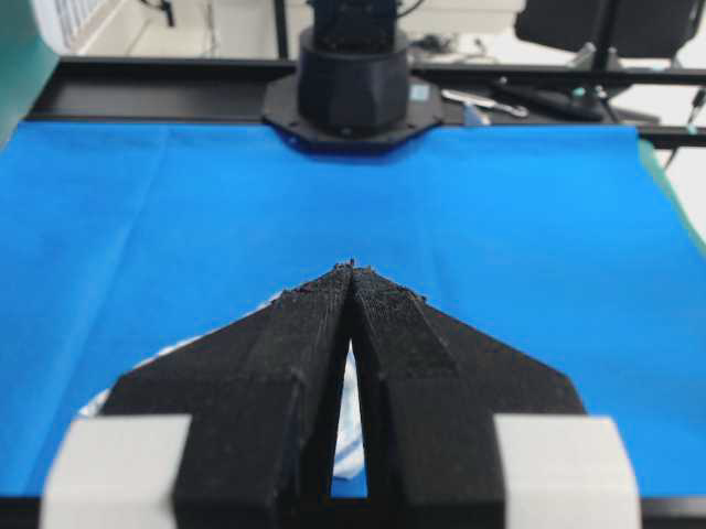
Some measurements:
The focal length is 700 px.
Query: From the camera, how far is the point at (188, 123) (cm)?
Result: approx. 80.8 cm
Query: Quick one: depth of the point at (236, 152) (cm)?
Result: approx. 76.3 cm
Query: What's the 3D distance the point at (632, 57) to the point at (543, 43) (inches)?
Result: approx. 10.7 in
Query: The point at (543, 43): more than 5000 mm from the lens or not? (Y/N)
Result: N
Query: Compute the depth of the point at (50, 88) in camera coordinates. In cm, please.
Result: approx. 91.2 cm
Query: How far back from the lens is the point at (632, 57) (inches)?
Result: approx. 81.7 in
